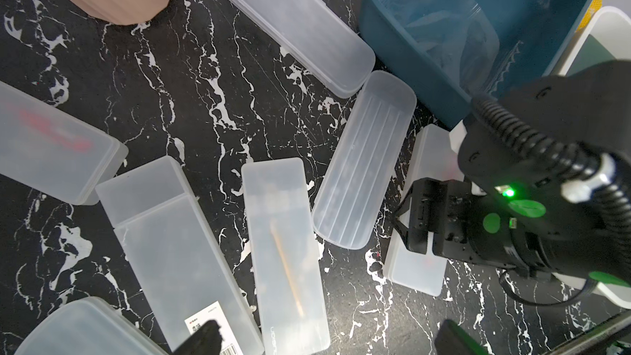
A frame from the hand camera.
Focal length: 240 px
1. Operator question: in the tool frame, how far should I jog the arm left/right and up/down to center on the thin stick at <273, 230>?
Aligning the claw with the thin stick at <273, 230> in gripper coordinates takes 6.1 centimeters to the left and 5.6 centimeters down.
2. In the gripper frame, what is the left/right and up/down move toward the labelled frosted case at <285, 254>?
Go 4.9 centimeters to the left and 7.8 centimeters down.
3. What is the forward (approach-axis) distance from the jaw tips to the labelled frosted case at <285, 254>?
14.1 centimeters ahead.
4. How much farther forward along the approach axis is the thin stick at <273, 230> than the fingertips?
Something like 15.0 centimeters.
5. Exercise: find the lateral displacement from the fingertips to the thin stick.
About 6.1 centimeters to the left, I think.
